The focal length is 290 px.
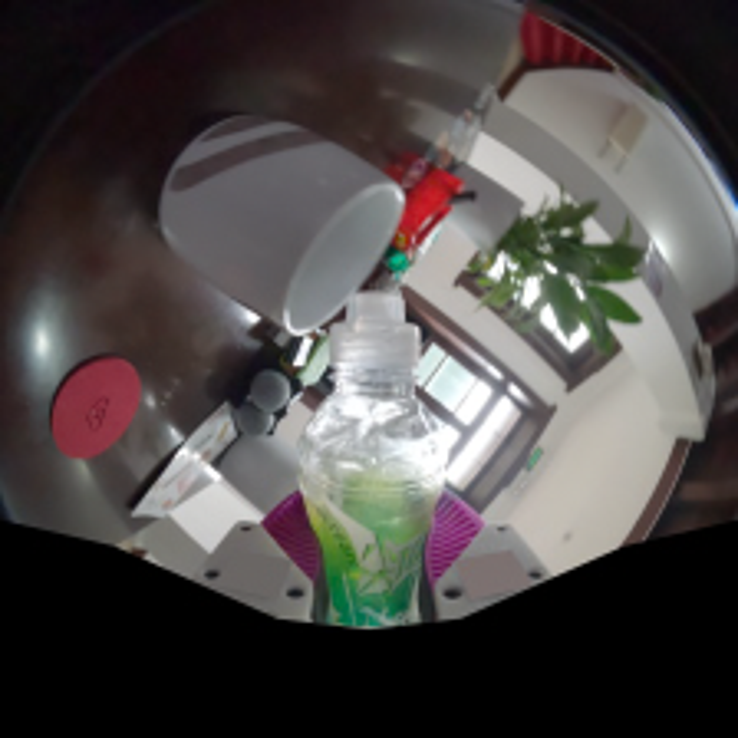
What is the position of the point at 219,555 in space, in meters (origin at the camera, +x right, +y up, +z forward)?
(-0.050, -0.062, 0.069)

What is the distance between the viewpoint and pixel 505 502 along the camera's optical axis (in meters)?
3.436

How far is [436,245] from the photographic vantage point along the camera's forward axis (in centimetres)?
362.1

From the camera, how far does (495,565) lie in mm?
68

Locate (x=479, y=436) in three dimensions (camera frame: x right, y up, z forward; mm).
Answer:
(1568, -999, 3877)

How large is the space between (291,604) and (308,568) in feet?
0.062

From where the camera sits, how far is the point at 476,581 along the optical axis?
0.202 ft

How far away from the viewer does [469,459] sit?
152.41 inches

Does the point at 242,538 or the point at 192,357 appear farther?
the point at 192,357

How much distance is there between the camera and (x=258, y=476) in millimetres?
286

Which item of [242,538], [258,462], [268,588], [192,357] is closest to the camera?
[268,588]

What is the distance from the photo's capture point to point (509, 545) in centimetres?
7.7

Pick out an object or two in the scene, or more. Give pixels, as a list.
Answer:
- clear glass cup (205, 485)
- dark round table (133, 314)
- green plant (568, 265)
- clear plastic bottle (367, 462)
- window (456, 390)
- red coaster-like disc (97, 403)

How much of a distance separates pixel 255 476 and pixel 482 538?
0.881ft

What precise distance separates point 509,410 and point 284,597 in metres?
4.341

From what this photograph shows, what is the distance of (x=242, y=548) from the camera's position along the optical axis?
76 millimetres
